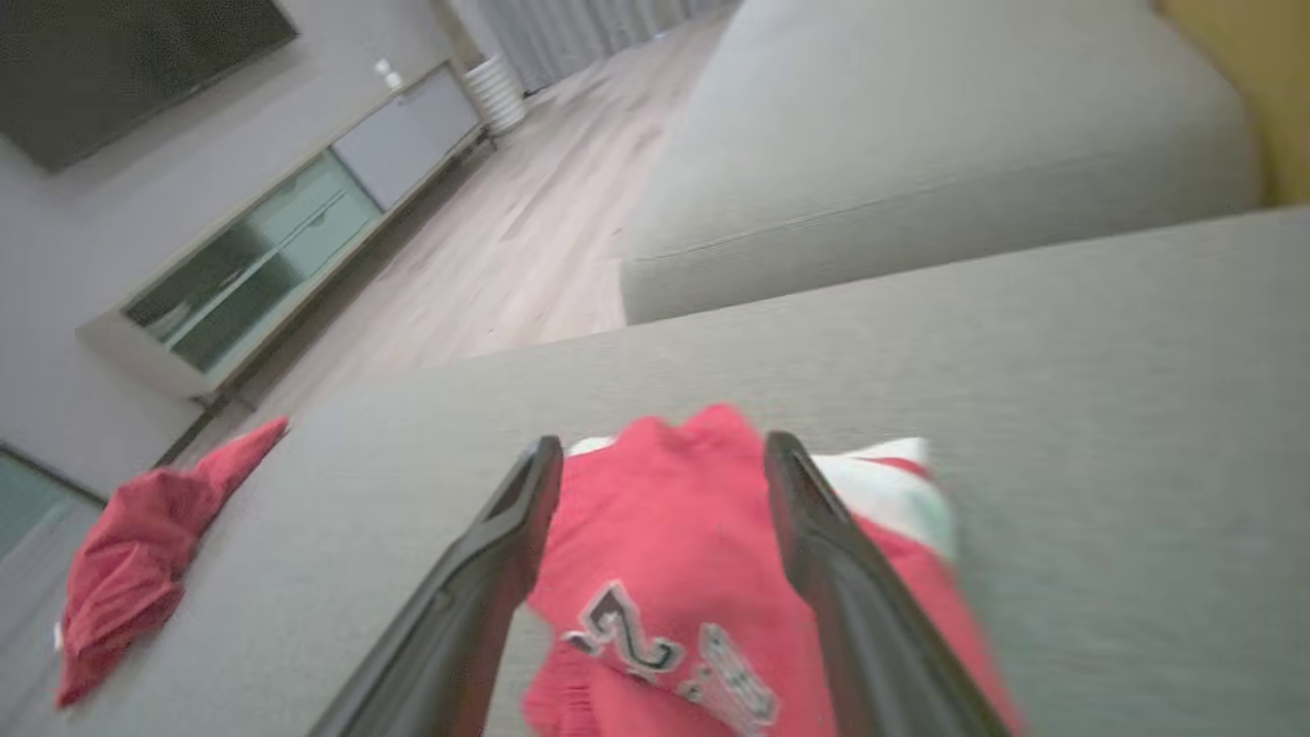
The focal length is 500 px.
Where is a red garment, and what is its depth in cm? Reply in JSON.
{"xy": [134, 554], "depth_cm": 40.0}
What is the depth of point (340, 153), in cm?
207.4
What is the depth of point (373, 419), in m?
0.467
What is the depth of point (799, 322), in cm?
30.2
